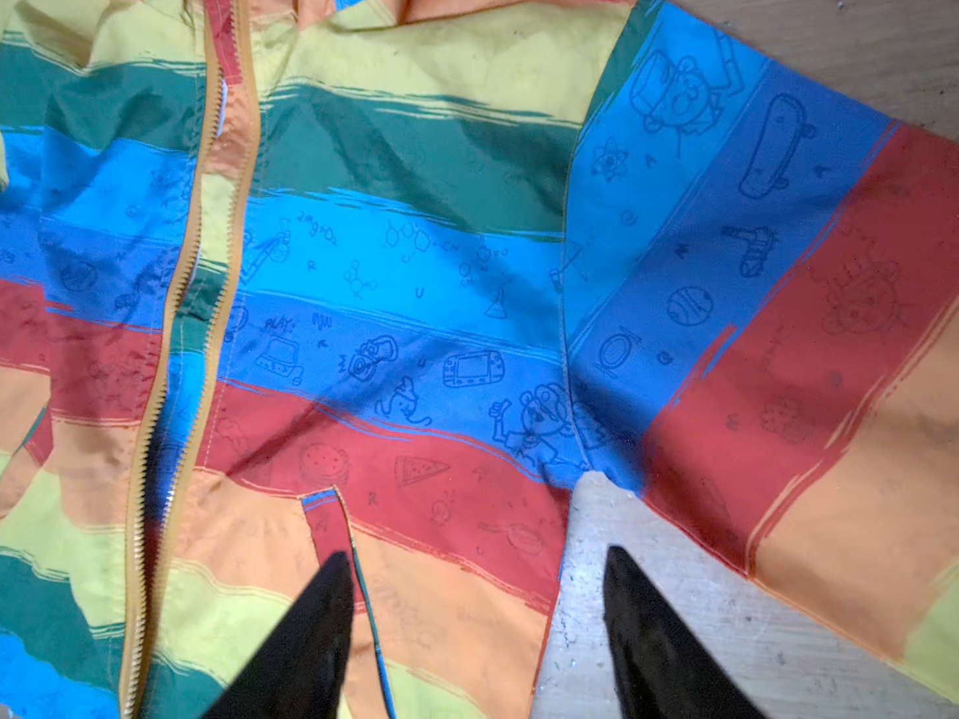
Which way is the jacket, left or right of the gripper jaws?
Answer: Left
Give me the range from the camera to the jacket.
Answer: About 24 centimeters
